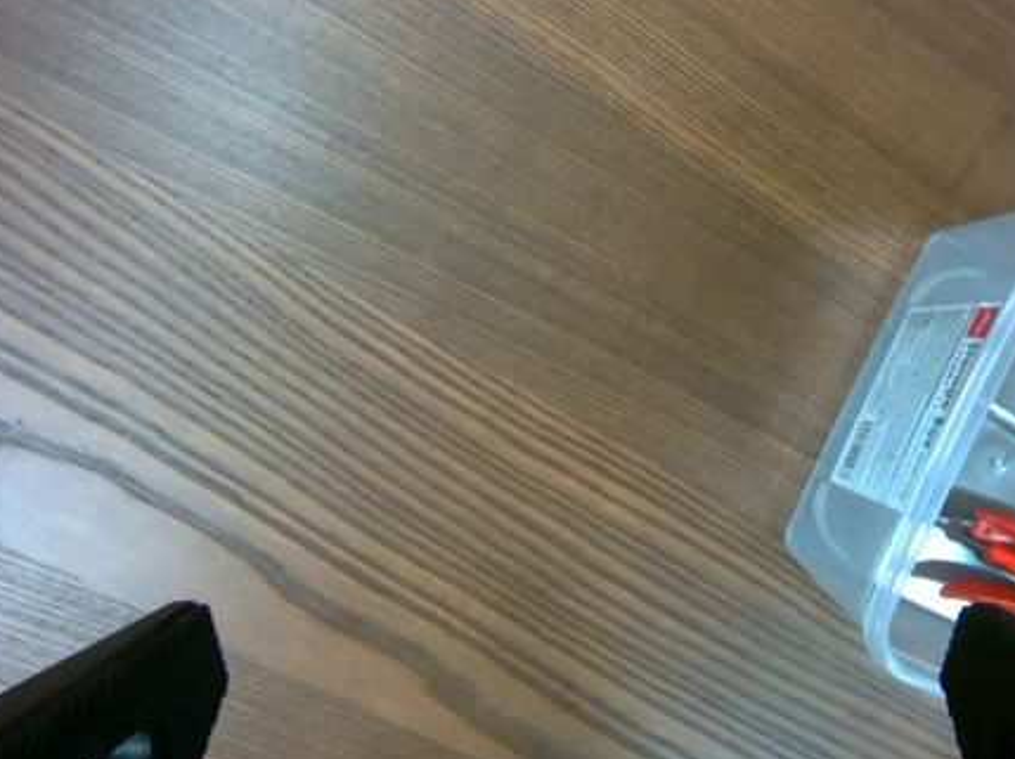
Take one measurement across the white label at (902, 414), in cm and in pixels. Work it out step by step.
True span: about 7.9 cm
Edge pixels: (864, 494), (956, 305)
Span in the image = sqrt((956 - 864)^2 + (494 - 305)^2) = 210 px
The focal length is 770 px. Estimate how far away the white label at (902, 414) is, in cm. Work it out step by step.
Distance = focal length * true span / span in the image = 770 * 7.9 / 210 = 29.0 cm
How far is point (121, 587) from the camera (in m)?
0.301
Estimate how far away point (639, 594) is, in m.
0.337
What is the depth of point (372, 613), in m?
0.318
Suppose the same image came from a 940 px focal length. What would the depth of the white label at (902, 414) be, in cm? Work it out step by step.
Distance = focal length * true span / span in the image = 940 * 7.9 / 210 = 35.4 cm
